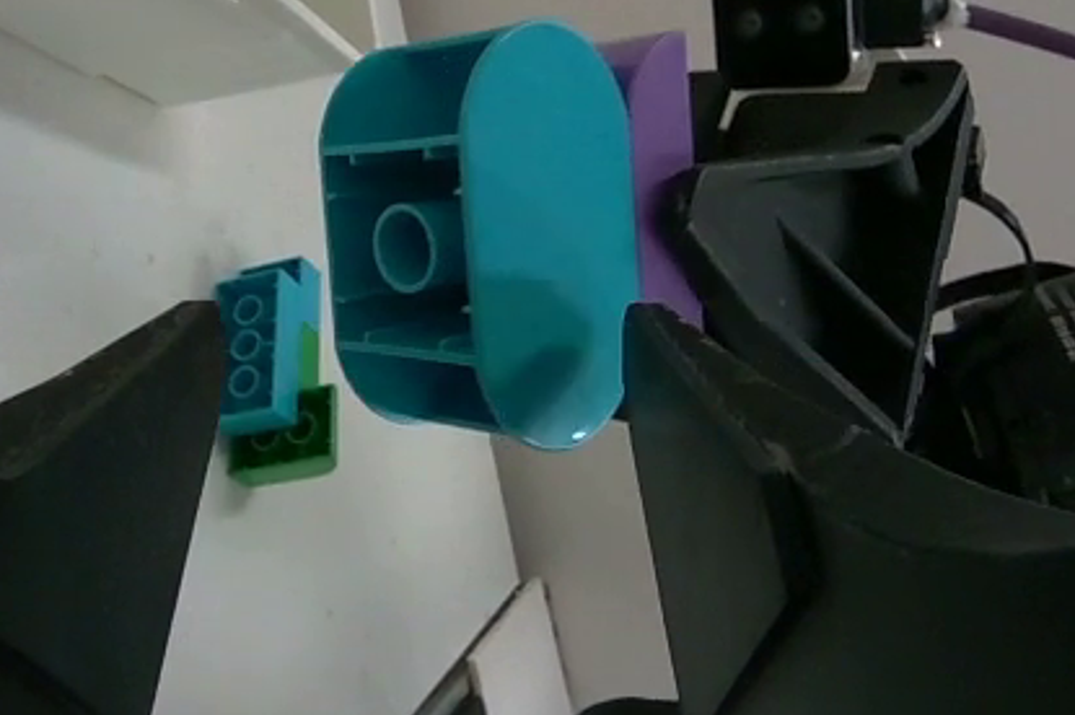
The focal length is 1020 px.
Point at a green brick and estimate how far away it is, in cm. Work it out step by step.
Position in the image: (299, 454)
Edge pixels: (230, 445), (335, 429)
Span in pixels = sqrt((335 - 230)^2 + (445 - 429)^2) = 106 px
Physical span ≈ 4.5 cm
Depth = focal length * physical span / span in pixels = 1020 * 4.5 / 106 = 43.3 cm
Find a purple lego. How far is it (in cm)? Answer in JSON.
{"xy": [651, 66], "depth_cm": 16.8}
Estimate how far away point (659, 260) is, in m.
0.171
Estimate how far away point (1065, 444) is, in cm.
26.8
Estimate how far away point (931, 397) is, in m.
0.293
